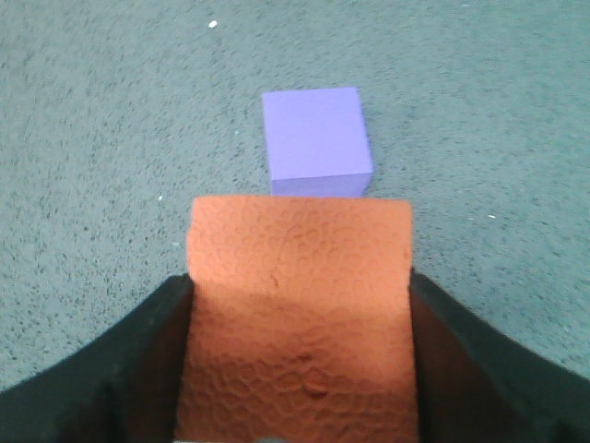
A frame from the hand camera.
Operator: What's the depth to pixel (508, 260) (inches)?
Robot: 12.4
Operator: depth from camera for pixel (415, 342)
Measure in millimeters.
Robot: 103
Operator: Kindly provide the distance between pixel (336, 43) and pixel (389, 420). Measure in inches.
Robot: 13.0
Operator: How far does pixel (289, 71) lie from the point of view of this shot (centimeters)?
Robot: 36.5
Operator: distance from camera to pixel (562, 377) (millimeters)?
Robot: 72
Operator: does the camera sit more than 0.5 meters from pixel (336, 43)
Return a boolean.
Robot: false
